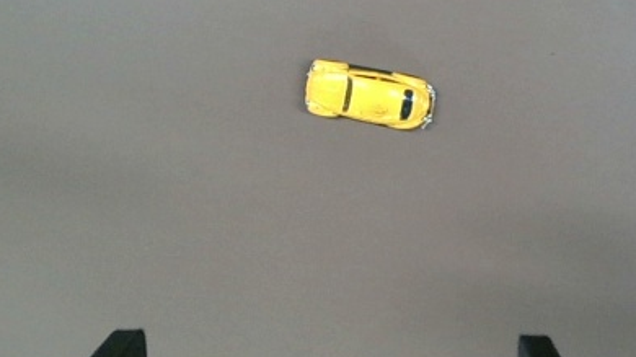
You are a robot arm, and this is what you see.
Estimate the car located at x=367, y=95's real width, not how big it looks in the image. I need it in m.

Approximately 0.043 meters.

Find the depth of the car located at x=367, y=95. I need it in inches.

Approximately 20.3 inches.

